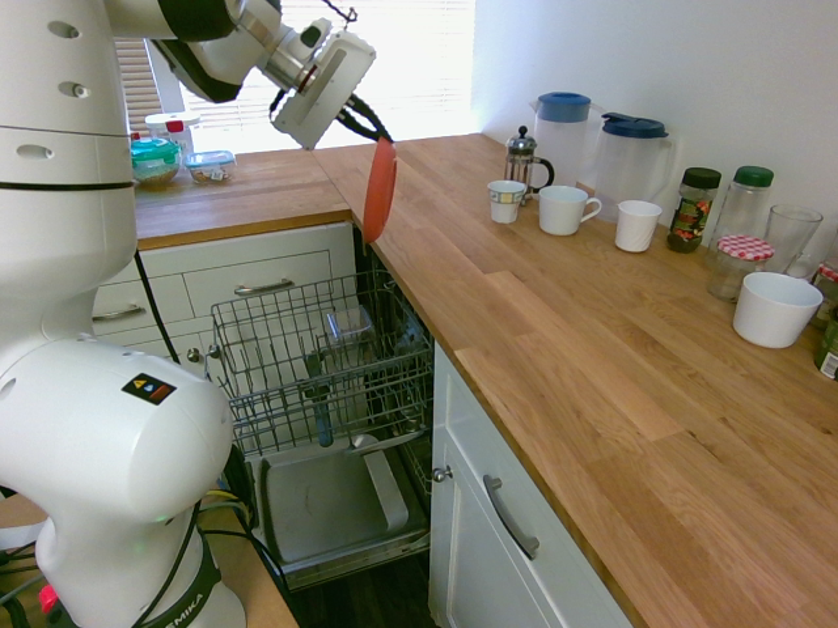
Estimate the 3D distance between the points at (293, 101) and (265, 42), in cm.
12.3
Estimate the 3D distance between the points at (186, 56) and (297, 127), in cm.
27.4
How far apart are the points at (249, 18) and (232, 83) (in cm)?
8.7
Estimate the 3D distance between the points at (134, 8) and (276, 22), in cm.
42.9
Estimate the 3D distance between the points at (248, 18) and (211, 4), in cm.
39.5
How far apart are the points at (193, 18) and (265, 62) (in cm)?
48.2
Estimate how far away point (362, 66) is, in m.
0.821
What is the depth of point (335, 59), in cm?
81.9
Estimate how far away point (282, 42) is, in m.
0.794
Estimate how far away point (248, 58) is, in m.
0.726
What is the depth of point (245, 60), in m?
0.725
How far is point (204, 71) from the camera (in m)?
0.667
